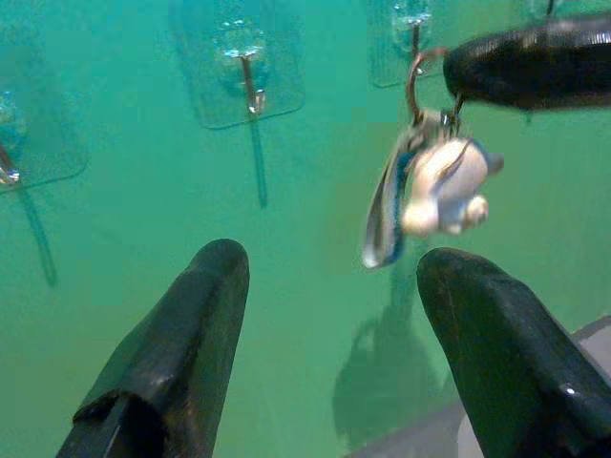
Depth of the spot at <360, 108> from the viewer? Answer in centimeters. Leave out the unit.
19
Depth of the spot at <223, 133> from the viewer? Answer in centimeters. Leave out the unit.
18
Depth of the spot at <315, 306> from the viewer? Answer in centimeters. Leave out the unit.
24
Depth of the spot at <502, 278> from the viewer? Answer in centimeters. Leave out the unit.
8
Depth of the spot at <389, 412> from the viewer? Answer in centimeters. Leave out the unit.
31
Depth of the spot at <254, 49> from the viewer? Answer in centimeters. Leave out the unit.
17
